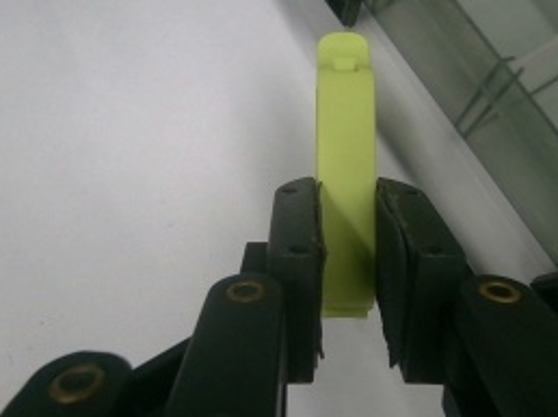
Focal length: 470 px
what is distance of the lime-green plastic clip at (344, 96) to the camera
Roughly is fine.
Answer: 11 cm
Please check if the lime-green plastic clip at (344, 96)'s width goes beyond 3 cm.
Answer: no
